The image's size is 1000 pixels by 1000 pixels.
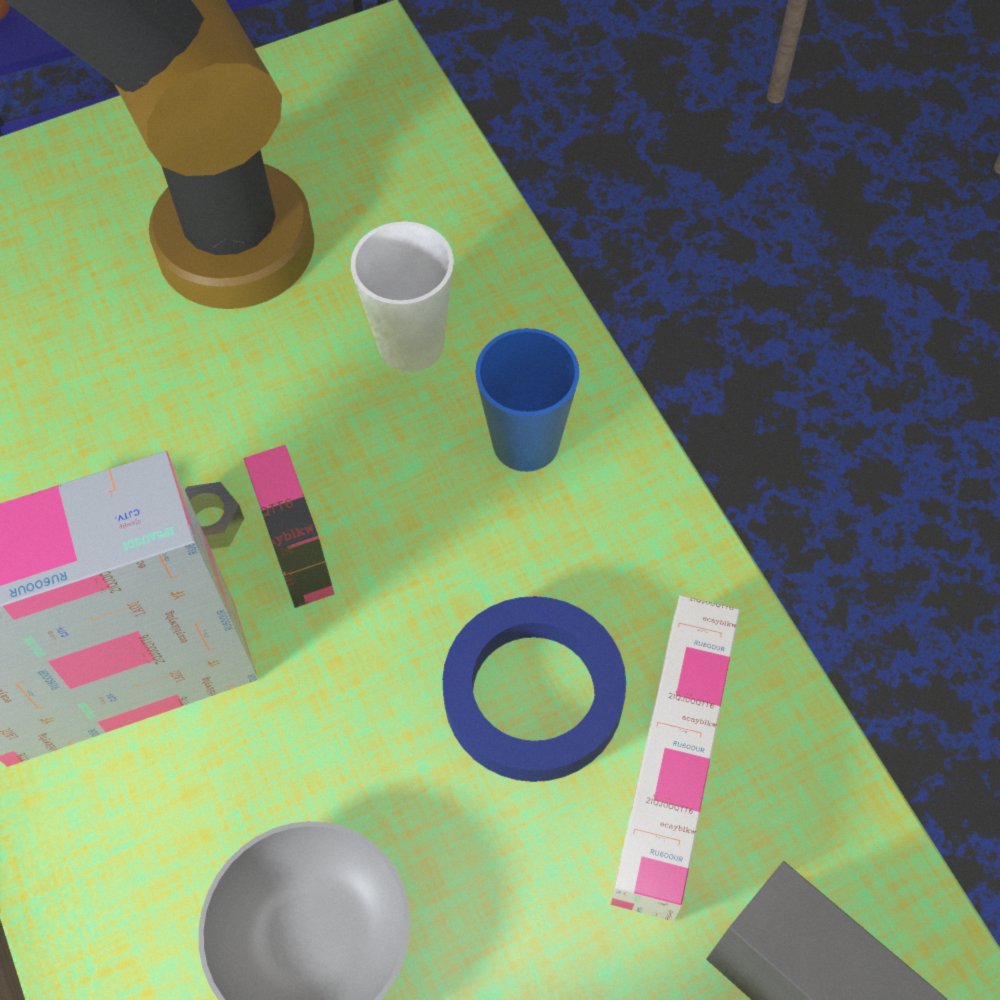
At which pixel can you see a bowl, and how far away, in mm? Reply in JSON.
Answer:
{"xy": [305, 918], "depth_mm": 795}

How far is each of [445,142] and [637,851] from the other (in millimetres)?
578

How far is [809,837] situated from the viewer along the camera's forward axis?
819 mm

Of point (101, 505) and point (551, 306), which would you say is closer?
point (101, 505)

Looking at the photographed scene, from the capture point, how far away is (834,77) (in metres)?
2.28

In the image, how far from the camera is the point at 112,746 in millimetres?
848

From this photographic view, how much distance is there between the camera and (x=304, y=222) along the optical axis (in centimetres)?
99.5

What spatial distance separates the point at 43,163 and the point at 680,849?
0.71 metres

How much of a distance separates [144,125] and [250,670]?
33.8cm

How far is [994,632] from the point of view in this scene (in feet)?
5.97

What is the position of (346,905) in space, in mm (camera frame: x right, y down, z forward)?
(-89, 235, 798)

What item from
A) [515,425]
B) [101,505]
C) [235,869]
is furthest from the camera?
[515,425]

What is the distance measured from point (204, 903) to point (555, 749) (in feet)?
0.72

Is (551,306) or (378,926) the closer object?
(378,926)

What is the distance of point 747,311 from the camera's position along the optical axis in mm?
2063

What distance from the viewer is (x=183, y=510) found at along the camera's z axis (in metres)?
0.70

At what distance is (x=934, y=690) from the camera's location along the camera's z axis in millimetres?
1782

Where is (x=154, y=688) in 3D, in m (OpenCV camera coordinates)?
(-0.206, 0.113, 0.822)
